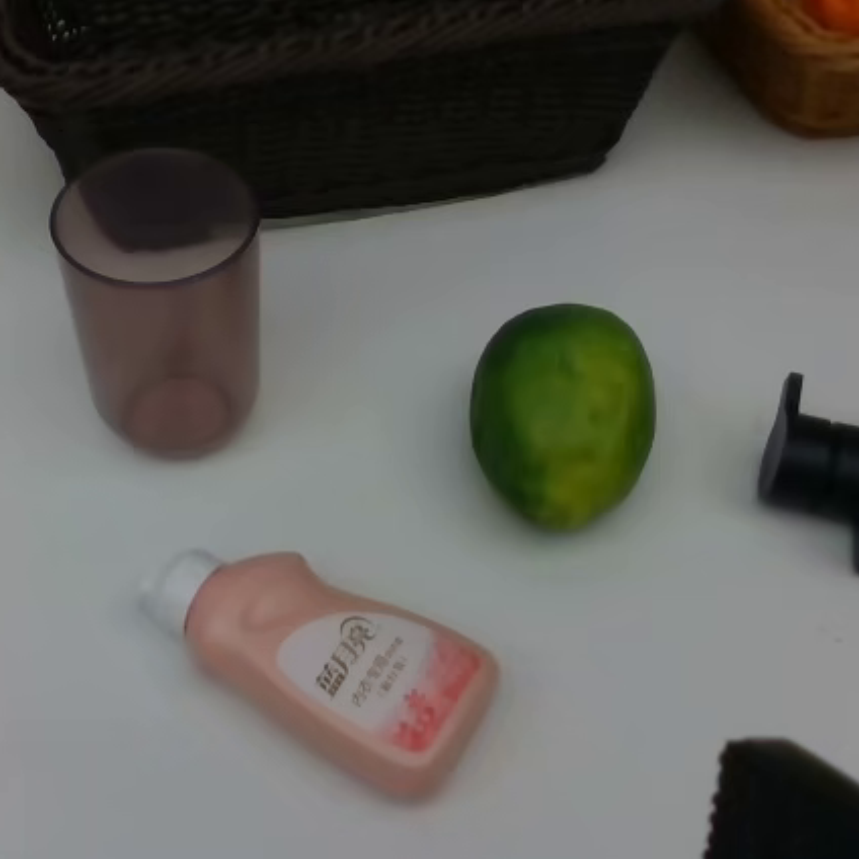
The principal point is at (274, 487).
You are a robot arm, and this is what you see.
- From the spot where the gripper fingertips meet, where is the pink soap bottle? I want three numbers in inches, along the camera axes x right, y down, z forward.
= (1.0, 1.1, 9.9)
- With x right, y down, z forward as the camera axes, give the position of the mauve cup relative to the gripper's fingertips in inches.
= (-1.8, -4.8, 12.2)
